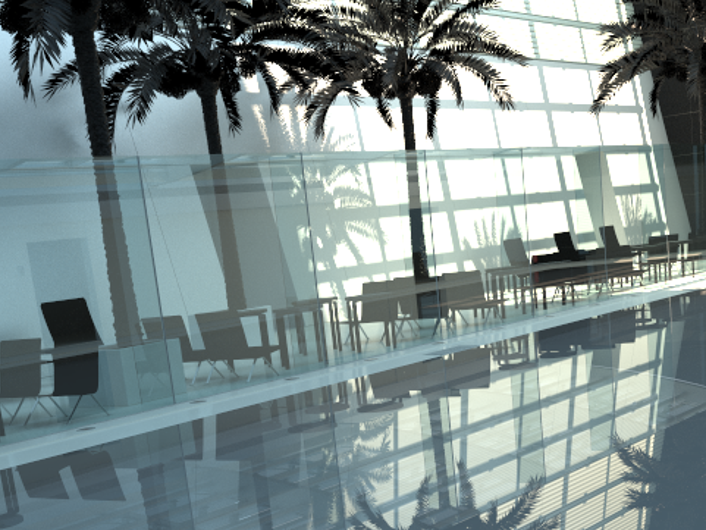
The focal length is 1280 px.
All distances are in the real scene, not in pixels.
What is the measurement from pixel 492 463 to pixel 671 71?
23863 millimetres

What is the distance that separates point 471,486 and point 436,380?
6195mm

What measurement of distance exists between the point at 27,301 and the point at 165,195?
2335 millimetres

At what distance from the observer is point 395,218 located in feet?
59.9

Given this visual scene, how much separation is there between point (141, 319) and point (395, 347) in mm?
4864

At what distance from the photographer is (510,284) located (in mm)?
20742

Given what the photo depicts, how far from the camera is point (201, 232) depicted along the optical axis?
15056mm

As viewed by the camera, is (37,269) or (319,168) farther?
(319,168)

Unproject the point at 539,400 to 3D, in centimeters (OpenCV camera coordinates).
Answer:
(170, 120, 1176)

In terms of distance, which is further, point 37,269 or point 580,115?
point 580,115

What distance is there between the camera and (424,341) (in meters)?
18.6

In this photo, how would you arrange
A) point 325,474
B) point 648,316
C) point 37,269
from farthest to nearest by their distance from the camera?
point 648,316
point 37,269
point 325,474

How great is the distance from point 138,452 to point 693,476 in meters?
5.37

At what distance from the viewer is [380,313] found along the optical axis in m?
17.8

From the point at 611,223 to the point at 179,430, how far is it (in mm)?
13241

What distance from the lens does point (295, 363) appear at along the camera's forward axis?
16.2 meters

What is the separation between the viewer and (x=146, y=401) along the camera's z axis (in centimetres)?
1405

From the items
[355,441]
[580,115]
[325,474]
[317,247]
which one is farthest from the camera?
[580,115]

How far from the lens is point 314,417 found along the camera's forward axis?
12296 mm

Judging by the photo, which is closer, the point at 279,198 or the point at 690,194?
the point at 279,198

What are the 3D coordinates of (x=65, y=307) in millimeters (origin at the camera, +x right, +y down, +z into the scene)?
(-2910, 430, 13296)

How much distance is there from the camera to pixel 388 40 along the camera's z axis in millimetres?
26050

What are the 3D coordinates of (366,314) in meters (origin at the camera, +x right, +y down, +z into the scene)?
(0.18, 0.66, 17.52)
